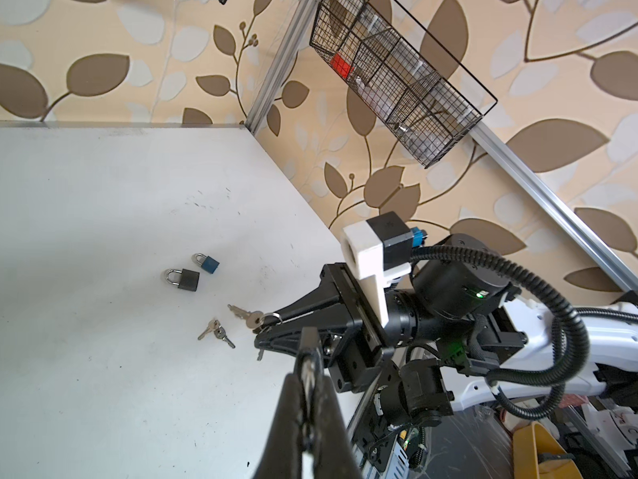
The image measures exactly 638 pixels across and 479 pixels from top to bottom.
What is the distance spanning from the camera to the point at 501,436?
0.69 m

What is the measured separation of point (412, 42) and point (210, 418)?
76.0 centimetres

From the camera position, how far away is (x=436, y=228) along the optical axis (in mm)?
697

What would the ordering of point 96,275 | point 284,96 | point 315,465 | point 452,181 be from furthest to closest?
point 284,96 > point 452,181 > point 96,275 > point 315,465

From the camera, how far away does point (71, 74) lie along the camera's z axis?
0.45 metres

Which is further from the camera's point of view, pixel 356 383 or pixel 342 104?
pixel 342 104

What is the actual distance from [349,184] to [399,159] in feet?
0.51

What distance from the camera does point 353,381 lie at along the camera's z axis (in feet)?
0.77

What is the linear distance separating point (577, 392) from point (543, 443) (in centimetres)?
48.3

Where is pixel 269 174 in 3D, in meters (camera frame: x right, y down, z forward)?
(-0.144, -0.173, 0.756)

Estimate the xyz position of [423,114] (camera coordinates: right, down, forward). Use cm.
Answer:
(22.1, -24.9, 57.7)

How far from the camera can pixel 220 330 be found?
16.72 inches

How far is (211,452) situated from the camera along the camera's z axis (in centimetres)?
33.6

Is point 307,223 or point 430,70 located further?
point 307,223

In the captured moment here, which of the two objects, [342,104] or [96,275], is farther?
[342,104]

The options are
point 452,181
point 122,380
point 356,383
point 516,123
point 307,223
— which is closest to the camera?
point 356,383

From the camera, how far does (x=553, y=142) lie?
53.7 cm

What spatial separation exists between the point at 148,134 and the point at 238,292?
39.9 cm

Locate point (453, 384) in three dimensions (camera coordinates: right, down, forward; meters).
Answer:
(0.207, 0.209, 0.419)

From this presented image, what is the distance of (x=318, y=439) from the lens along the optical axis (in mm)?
66

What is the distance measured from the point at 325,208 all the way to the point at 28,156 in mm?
655

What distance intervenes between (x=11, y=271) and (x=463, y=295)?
514 millimetres

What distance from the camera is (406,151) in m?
0.68
